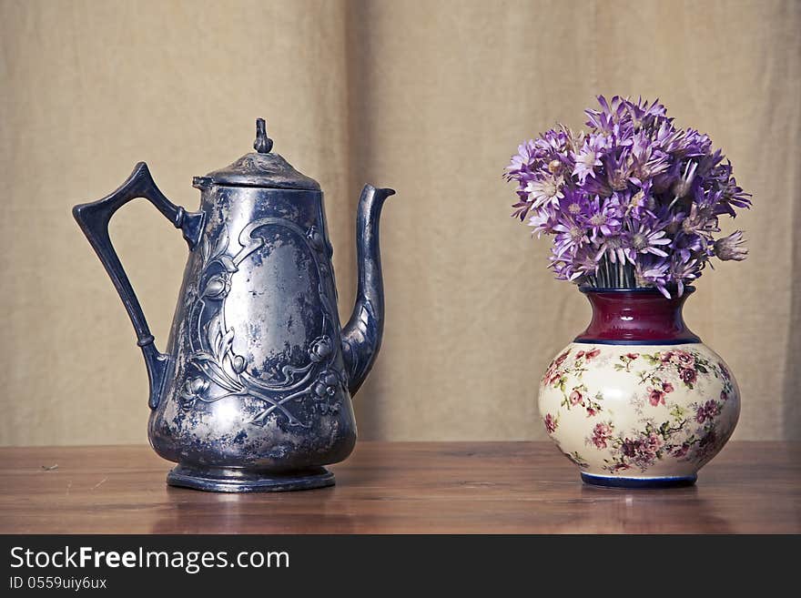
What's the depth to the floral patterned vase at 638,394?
Around 39.3 inches.

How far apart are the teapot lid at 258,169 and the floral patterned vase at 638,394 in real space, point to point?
I'd say 10.9 inches.

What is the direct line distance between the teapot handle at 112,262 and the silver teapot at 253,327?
I'd say 4.2 inches.

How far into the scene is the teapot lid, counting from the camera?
It's about 40.6 inches away.

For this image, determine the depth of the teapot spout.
42.5 inches.

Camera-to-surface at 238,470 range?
Around 39.8 inches.

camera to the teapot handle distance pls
Close to 40.9 inches.

